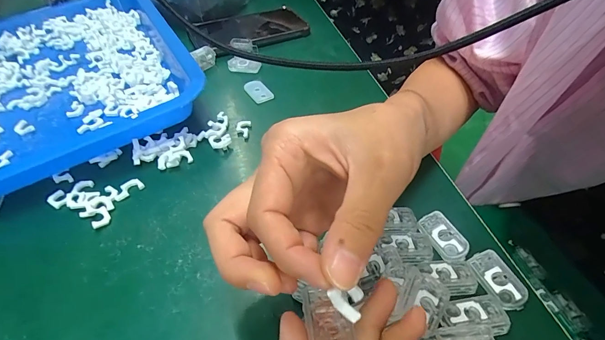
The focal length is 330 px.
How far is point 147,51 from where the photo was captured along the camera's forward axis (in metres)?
0.38

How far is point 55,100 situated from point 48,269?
195mm

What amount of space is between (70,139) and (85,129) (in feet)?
0.05

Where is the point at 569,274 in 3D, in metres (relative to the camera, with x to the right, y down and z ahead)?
(0.259, 0.102, 0.321)

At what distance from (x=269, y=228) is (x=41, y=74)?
0.38 m

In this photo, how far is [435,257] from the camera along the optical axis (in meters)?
0.22

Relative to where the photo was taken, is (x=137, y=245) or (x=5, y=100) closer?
(x=137, y=245)

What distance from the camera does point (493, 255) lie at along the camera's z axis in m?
0.22

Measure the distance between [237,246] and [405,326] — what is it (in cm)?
7.8

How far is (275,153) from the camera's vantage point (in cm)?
14.5

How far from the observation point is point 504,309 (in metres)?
0.20

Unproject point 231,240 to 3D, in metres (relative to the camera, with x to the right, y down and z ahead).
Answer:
(-0.032, 0.031, 0.148)

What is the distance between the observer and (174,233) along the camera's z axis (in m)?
0.24

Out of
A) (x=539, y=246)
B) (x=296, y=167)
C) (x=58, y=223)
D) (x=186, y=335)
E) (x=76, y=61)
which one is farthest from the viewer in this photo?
(x=76, y=61)

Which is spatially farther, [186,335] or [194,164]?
[194,164]

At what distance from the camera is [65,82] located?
1.149ft

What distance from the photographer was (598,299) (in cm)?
30.2

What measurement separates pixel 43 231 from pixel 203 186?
0.12 m

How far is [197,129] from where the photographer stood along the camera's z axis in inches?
11.96

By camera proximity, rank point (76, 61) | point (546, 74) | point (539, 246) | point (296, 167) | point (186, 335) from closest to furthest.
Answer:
point (296, 167) → point (186, 335) → point (546, 74) → point (539, 246) → point (76, 61)

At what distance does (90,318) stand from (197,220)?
86 mm

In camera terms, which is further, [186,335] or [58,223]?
[58,223]

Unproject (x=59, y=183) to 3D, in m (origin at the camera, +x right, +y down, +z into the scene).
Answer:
(-0.198, 0.011, 0.272)
